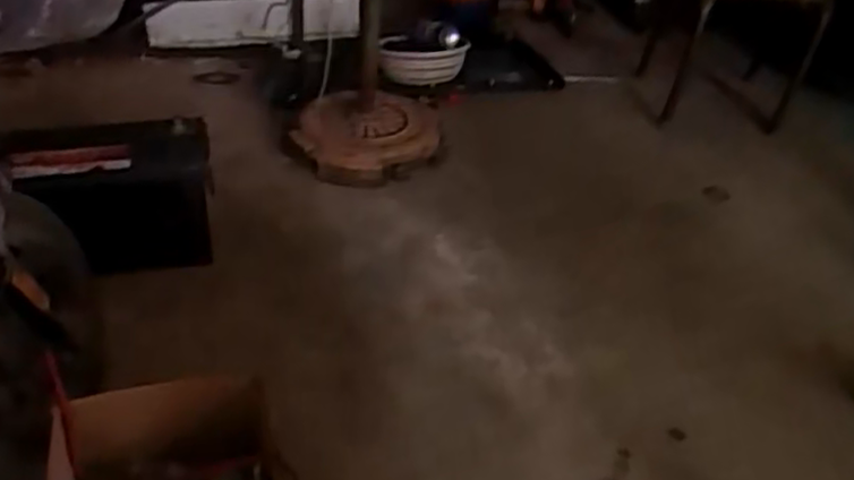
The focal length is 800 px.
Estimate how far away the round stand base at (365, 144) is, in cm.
179.1
